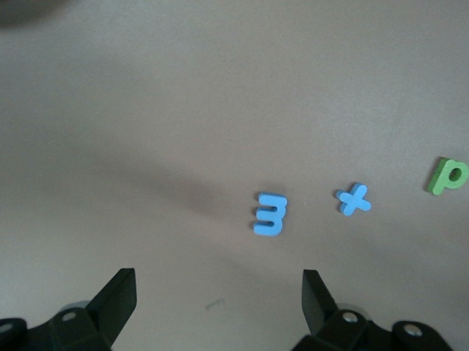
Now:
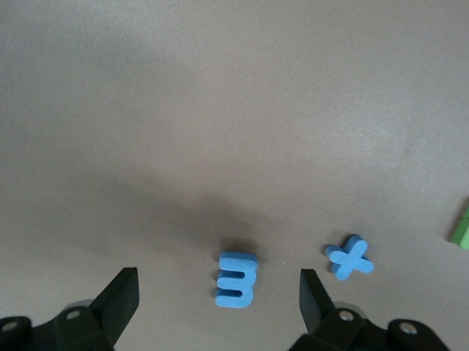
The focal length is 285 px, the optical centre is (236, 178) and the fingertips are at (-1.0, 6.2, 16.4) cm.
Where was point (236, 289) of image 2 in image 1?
[270, 220]
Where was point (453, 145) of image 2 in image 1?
[430, 118]
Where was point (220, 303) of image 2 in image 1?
[257, 232]
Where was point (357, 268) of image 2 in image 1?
[359, 207]
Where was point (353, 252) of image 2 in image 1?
[356, 194]
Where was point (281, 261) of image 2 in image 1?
[303, 201]
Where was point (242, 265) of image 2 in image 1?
[276, 201]
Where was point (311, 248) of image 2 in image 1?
[325, 192]
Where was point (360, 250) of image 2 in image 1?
[362, 192]
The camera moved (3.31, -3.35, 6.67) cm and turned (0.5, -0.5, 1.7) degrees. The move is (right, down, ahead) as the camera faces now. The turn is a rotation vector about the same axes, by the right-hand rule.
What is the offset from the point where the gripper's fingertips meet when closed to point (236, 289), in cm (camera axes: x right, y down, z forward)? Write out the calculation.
Same point in image 1: (270, 220)
Lens distortion: small
Without the rotation = (270, 220) rotated by (-0.5, 0.5, -1.7) degrees = (274, 222)
Disparity in y = 222 - 289 = -67 px
Pixels from centre = 222 - 178 = 44 px
Depth = (focal length * move down - pixels from centre * move ahead) / disparity = (285 * (-3.35) - 44 * 6.67) / (-67) = (-954.75 - 293.48) / (-67) = -1248.23 / (-67) = 18.6 cm
Right of the camera = (x - centre x) * depth / focal length = (236 - 236) * 18.6 / 285 = 0.0 cm
Down from the camera = (y - centre y) * depth / focal length = (289 - 178) * 18.6 / 285 = 7.2 cm
From the fingertips = (right, down, depth) - fingertips = (0.0, 7.2, 18.6) - (-1.0, 6.2, 16.4) = (1.0, 1.0, 2.2) cm
If I closed now, would that point be between the fingertips? no
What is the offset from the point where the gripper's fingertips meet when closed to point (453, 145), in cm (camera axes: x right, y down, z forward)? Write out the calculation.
Same point in image 1: (430, 118)
Lens distortion: small
Without the rotation = (430, 118) rotated by (-0.5, 0.5, -1.7) degrees = (431, 114)
Disparity in y = 114 - 145 = -31 px
Pixels from centre = 114 - 178 = -64 px
Depth = (focal length * move down - pixels from centre * move ahead) / disparity = (285 * (-3.35) - (-64) * 6.67) / (-31) = (-954.75 - (-426.88)) / (-31) = -527.87 / (-31) = 17.0 cm
Right of the camera ~ 13.1 cm
Down from the camera ~ -2.0 cm
From the fingertips = (right, down, depth) - fingertips = (13.1, -2.0, 17.0) - (-1.0, 6.2, 16.4) = (14.1, -8.2, 0.6) cm
If I closed now, would that point be between the fingertips? no
